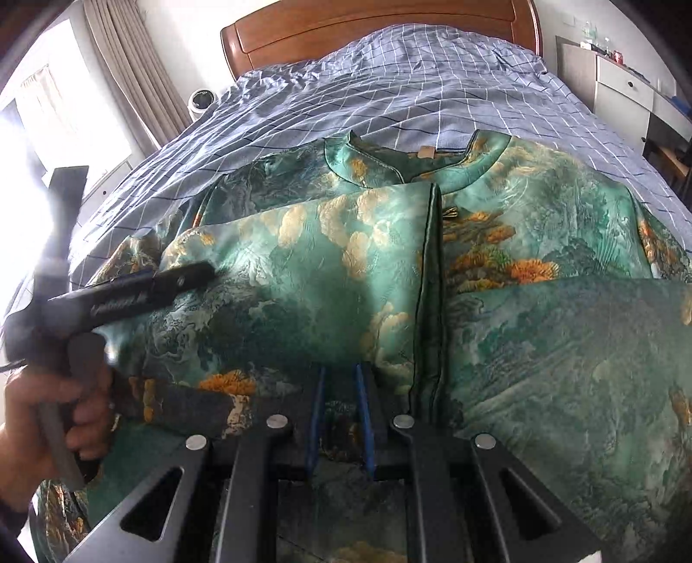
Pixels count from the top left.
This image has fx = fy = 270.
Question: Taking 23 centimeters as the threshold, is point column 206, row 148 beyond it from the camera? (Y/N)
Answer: Y.

